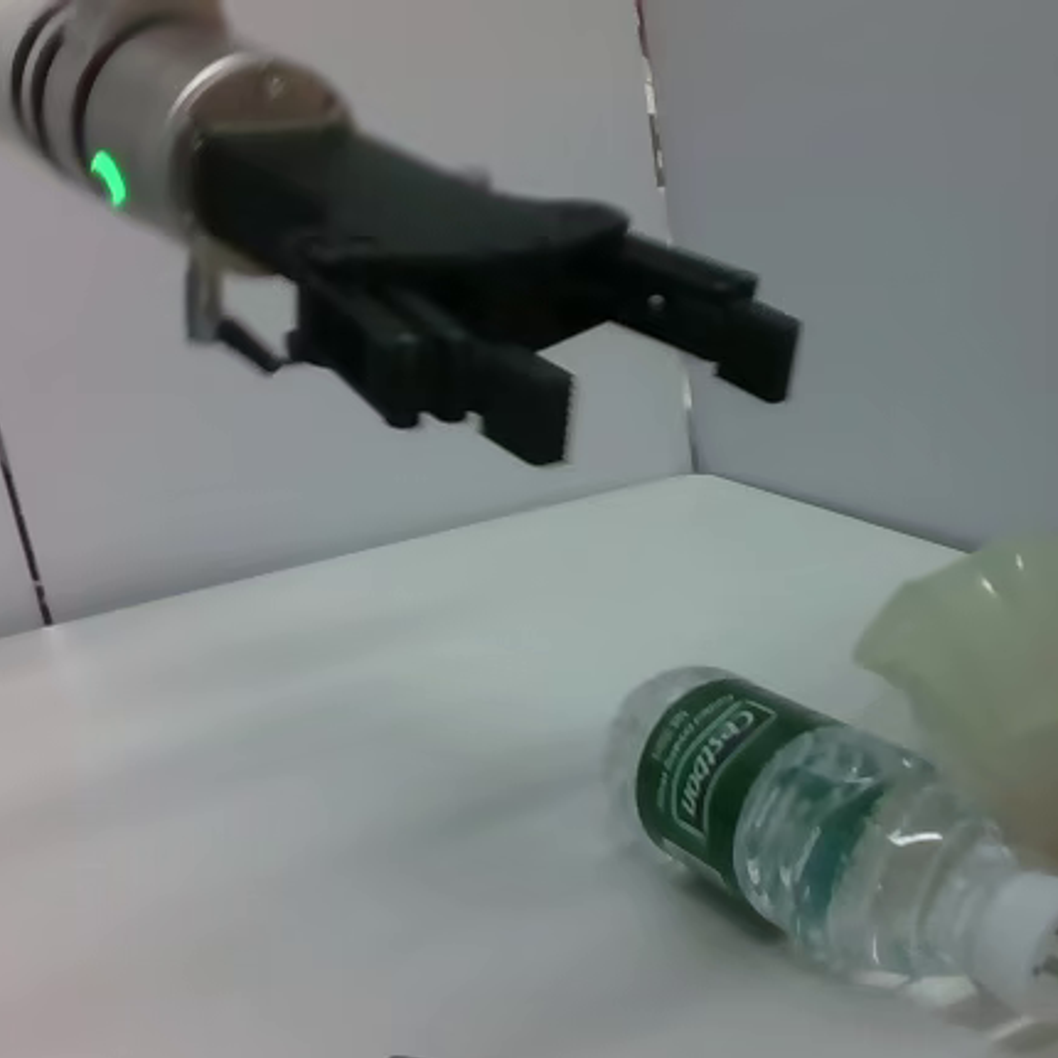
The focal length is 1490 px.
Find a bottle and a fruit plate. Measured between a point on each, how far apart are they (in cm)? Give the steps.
Bottle: at (813, 818), depth ≈ 39.3 cm
Fruit plate: at (987, 640), depth ≈ 53.9 cm
Offset in the image plane ≈ 8.3 cm
Depth offset = 53.9 − 39.3 = 14.6 cm
Straight-line distance = √(offset in the image plane² + depth offset²) = √(8.3² + 14.6²) = 16.8 cm
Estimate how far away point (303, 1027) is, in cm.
41.2
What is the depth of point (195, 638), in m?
0.761
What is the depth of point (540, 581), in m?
0.792
